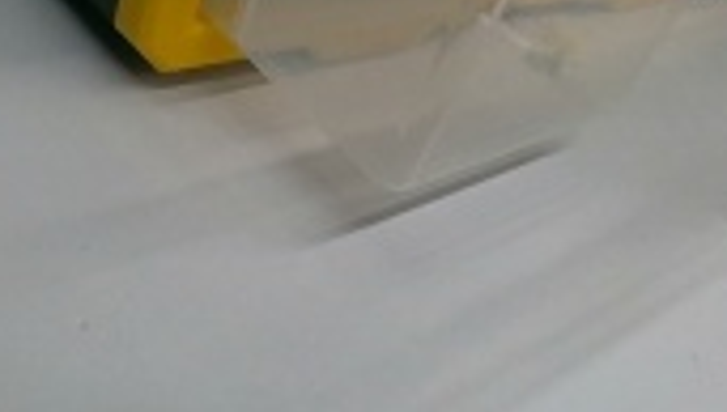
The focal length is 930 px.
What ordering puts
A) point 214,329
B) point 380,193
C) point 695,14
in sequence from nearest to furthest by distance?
point 214,329
point 380,193
point 695,14

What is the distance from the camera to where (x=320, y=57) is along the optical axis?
0.241m

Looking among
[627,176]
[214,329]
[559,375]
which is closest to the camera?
[214,329]

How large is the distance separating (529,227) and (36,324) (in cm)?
15.3

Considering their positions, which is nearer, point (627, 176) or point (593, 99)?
point (593, 99)

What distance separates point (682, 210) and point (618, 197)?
24 mm

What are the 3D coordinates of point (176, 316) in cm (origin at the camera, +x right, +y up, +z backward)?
(-4.4, -2.6, -21.5)

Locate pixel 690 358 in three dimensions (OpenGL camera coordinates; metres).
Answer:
(0.088, -0.041, -0.267)

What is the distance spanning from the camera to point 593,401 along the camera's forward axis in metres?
0.242

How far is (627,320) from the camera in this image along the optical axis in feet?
0.889

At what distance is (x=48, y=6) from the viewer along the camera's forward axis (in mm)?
297

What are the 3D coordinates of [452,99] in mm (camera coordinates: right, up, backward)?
(20, 25, -220)

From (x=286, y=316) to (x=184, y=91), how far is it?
0.093 m

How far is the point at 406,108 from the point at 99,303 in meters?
0.086

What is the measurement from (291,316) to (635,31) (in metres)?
0.133

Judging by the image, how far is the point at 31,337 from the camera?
19.7 centimetres

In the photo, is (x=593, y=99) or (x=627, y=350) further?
(x=593, y=99)

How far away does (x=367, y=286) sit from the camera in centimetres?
24.6

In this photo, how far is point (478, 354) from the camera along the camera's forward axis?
0.240 meters

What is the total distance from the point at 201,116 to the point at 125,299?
8.0 centimetres

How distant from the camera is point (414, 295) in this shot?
0.249 meters

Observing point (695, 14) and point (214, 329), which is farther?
point (695, 14)

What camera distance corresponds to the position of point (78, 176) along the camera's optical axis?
9.44 inches
